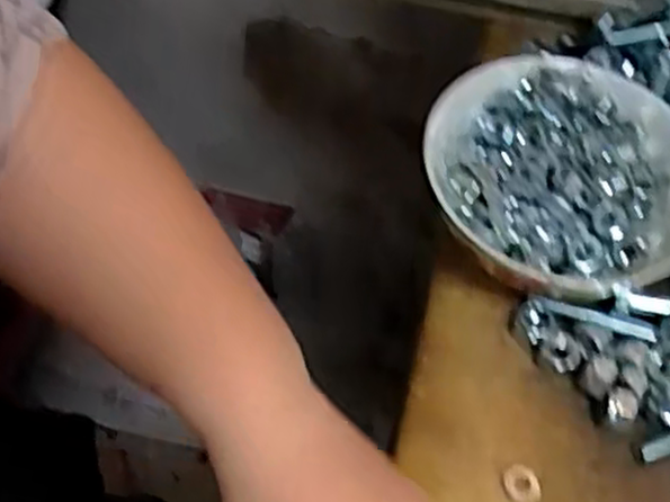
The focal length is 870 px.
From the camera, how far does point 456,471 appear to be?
375 mm

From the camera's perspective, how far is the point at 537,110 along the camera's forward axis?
0.440 m

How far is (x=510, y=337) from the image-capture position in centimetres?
41.6

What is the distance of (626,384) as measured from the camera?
1.282 feet

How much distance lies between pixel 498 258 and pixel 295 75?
0.633 metres

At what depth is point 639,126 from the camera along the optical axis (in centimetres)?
43.7

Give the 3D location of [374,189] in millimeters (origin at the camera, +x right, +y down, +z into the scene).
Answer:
(47, -70, 1036)

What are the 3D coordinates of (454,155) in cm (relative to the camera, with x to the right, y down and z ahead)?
(5.8, -4.5, 42.5)

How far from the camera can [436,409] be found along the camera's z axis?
0.392 meters

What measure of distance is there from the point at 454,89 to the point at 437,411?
15.7 cm

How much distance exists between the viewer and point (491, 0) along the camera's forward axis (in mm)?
529

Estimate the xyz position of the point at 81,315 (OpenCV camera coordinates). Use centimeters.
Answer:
(-9.4, 2.5, 32.0)

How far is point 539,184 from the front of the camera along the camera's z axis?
41.0 cm

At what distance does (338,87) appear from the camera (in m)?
0.968
